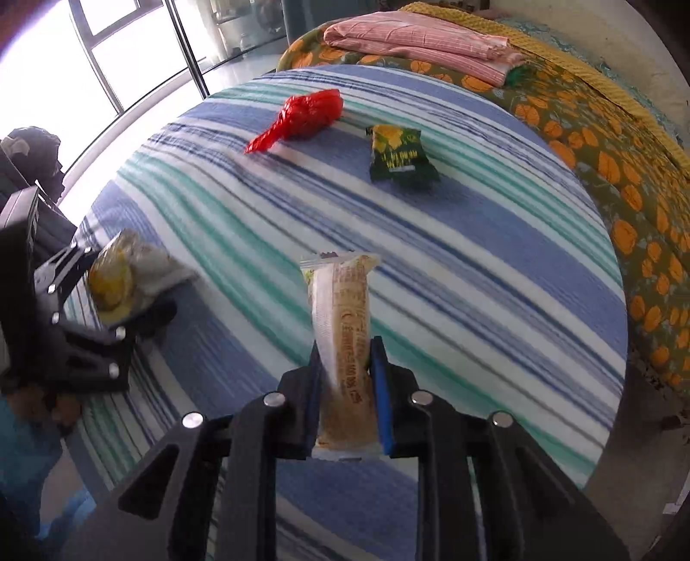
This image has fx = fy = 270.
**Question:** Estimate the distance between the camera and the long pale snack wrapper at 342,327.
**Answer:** 9.9 cm.

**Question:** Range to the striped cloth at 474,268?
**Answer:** 16.6 cm.

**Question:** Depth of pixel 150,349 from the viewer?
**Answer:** 15.5 cm.

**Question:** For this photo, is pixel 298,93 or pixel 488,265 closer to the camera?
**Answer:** Pixel 488,265.

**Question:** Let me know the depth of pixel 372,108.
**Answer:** 25.8 cm.

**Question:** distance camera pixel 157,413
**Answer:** 13.5 cm.

